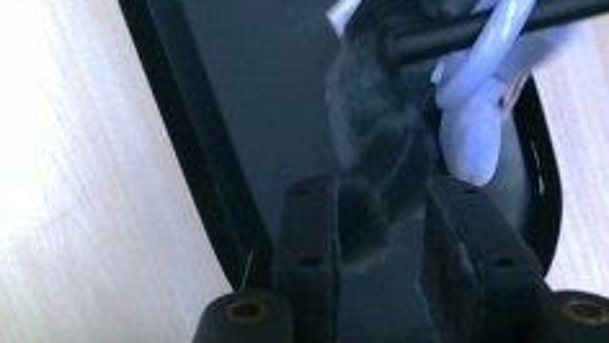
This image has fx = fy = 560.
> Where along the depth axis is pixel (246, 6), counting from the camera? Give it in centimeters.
26.7 cm
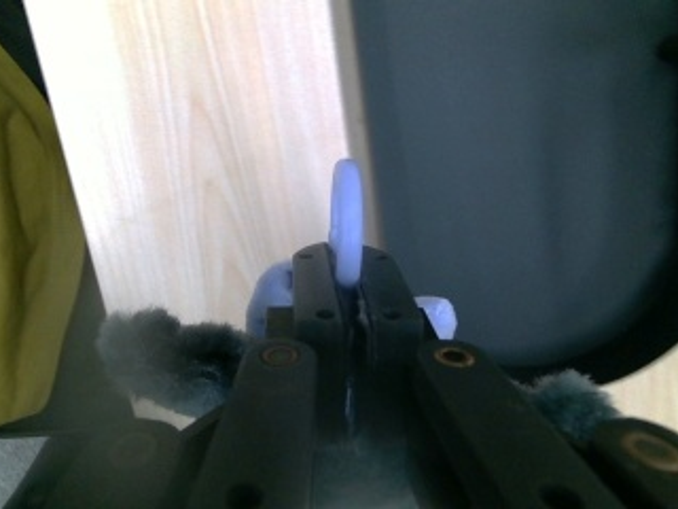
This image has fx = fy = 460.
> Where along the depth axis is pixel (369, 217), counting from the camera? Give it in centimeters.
23.2 cm
